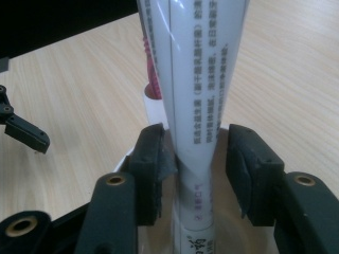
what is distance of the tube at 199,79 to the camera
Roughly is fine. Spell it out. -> sixty-five millimetres
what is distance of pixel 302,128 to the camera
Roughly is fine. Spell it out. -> two hundred twenty-one millimetres
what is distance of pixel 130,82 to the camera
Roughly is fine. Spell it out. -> three hundred six millimetres
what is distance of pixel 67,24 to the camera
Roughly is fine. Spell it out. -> four hundred ninety millimetres
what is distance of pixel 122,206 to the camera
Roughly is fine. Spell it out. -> fifty-seven millimetres
